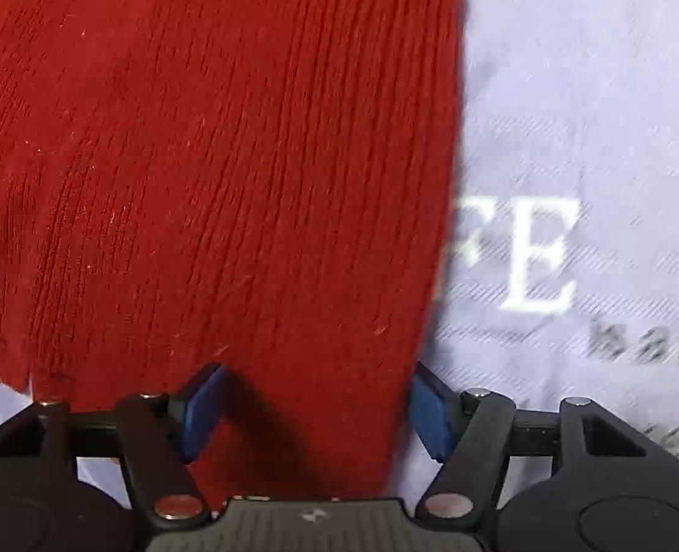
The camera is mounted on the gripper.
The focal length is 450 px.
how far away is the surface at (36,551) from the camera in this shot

4.1 centimetres.

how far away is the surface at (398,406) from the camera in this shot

13.2 centimetres.

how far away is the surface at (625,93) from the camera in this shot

11.5 centimetres.

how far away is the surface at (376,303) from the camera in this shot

13.9 centimetres.

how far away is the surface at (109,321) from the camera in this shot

17.8 centimetres.

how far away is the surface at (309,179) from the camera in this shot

15.1 centimetres.

